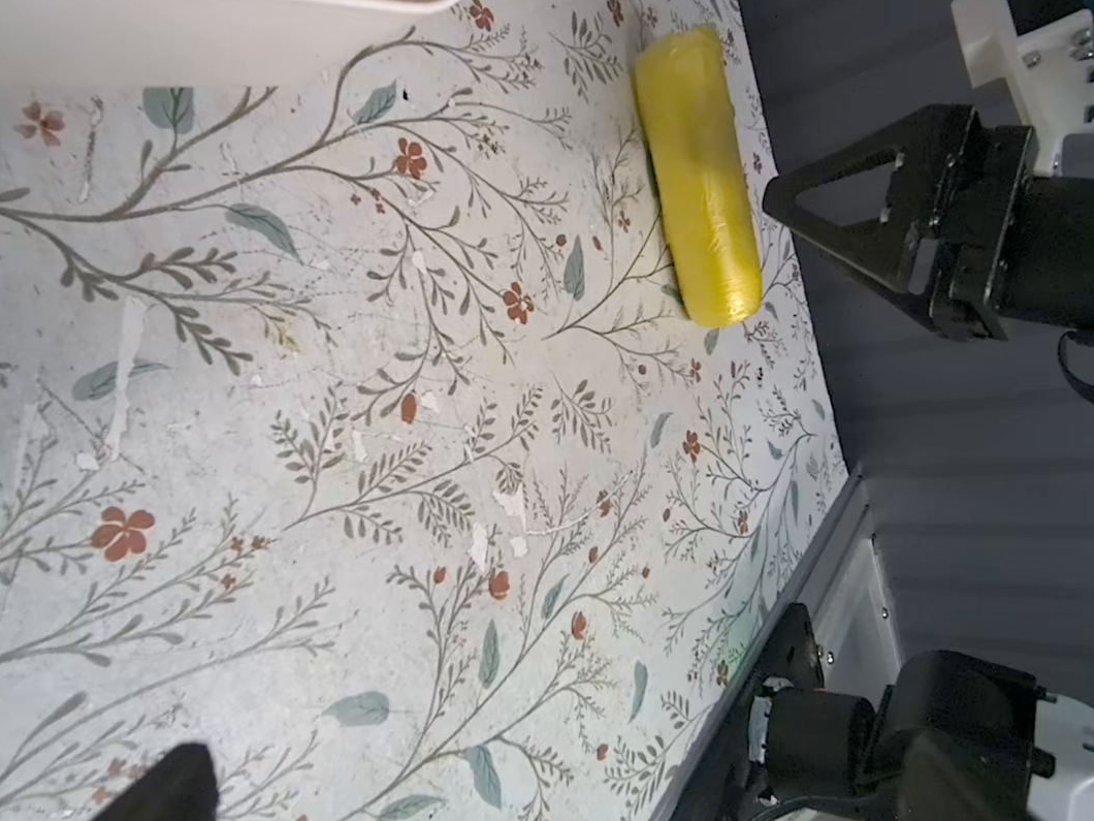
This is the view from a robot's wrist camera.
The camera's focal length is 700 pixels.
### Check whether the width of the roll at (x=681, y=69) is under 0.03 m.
No

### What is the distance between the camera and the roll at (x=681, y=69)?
15.2 in

